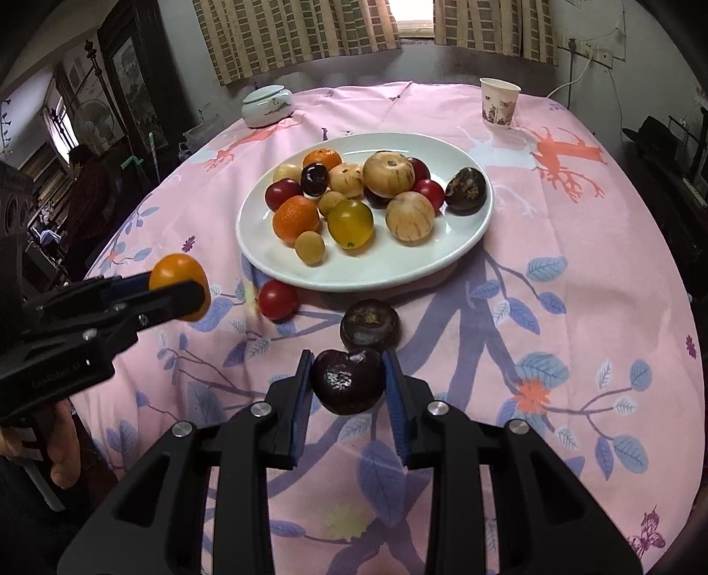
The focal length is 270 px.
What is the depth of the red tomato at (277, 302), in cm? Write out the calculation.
True span ~ 3.3 cm
Opposite edges: (258, 295), (297, 310)
Apparent span = sqrt((297 - 258)**2 + (310 - 295)**2) = 42 px
Distance from the camera = focal length * true span / apparent span = 270 * 3.3 / 42 = 21.2 cm
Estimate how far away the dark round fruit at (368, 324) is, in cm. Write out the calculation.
True span ~ 4.0 cm
Opposite edges: (340, 324), (400, 326)
Apparent span = sqrt((400 - 340)**2 + (326 - 324)**2) = 60 px
Distance from the camera = focal length * true span / apparent span = 270 * 4.0 / 60 = 18.0 cm
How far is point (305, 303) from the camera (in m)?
0.220
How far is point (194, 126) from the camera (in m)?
1.310
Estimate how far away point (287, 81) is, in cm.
101.9
